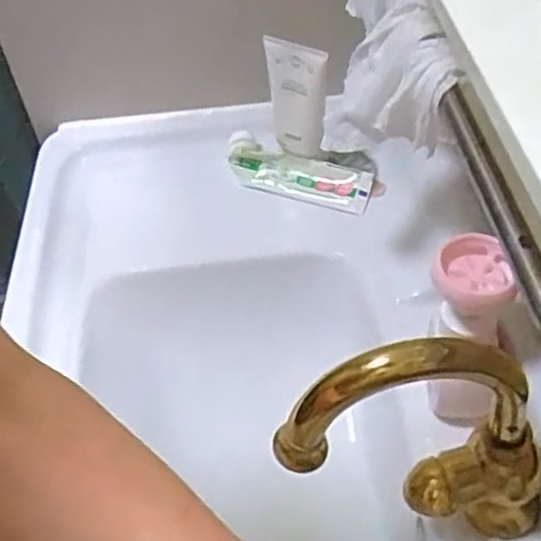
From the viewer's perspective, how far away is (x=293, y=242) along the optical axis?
0.765 m

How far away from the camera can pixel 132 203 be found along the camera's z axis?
792mm

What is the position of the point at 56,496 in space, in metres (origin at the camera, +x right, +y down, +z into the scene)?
(-0.097, 0.101, 0.334)

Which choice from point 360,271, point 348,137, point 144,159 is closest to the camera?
point 348,137

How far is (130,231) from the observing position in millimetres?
779

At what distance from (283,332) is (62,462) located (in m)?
0.417

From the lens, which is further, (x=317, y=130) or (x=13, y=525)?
(x=317, y=130)

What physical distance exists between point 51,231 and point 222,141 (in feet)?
0.721

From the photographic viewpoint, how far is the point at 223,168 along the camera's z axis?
31.88 inches

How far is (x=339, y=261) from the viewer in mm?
740

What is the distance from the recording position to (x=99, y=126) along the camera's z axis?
0.839 m

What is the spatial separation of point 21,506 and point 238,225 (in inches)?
18.98

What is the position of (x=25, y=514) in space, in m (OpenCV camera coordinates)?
(-0.110, 0.108, 0.333)

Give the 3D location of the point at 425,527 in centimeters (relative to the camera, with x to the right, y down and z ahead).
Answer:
(12.5, 20.3, 57.8)

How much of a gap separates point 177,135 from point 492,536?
21.26 inches

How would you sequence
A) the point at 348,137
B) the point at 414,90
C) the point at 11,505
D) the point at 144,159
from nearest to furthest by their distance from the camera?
1. the point at 11,505
2. the point at 414,90
3. the point at 348,137
4. the point at 144,159

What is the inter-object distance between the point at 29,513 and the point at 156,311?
42.6 centimetres

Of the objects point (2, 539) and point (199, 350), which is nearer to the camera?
point (2, 539)

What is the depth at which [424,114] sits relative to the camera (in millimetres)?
477

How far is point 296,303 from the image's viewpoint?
0.745 metres

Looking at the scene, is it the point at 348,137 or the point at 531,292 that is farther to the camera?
the point at 348,137

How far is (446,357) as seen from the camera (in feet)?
1.310

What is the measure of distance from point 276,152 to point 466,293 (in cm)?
36.5
